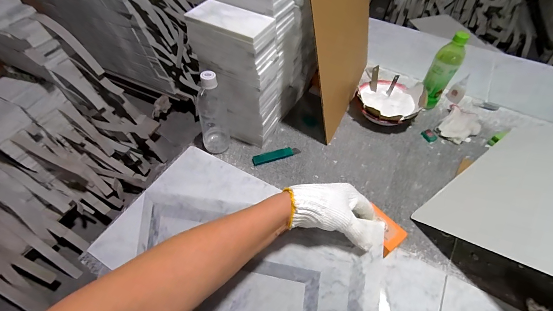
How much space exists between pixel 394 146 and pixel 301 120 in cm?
25.5

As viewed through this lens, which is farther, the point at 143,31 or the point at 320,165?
the point at 143,31

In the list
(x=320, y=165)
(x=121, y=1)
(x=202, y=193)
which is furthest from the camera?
(x=121, y=1)

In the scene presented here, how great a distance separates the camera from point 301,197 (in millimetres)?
322

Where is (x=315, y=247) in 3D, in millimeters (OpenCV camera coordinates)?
(56, 133, 379)

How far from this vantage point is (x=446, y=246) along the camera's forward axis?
0.53m

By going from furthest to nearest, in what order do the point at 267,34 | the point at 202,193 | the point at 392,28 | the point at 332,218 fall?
the point at 392,28 → the point at 202,193 → the point at 267,34 → the point at 332,218

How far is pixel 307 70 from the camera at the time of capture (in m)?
0.74

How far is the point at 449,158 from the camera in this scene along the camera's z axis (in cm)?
67.0

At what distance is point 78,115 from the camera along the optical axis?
4.026 ft

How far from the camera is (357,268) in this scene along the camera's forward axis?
14.28 inches

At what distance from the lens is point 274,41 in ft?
1.67

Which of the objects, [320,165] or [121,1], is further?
[121,1]

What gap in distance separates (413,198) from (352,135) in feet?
0.71

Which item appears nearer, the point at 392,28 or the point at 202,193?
the point at 202,193

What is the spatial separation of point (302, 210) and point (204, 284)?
13.5 cm

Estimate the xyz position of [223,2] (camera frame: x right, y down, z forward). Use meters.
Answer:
(-0.104, -0.300, 0.516)

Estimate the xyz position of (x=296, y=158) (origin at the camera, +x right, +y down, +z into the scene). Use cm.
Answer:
(5.0, 0.7, 65.8)

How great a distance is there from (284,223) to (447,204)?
0.44 metres

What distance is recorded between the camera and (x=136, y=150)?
4.435 feet

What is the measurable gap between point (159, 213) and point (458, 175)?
0.66 m

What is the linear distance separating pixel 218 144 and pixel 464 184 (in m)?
0.58

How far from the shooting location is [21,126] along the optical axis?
1059 millimetres
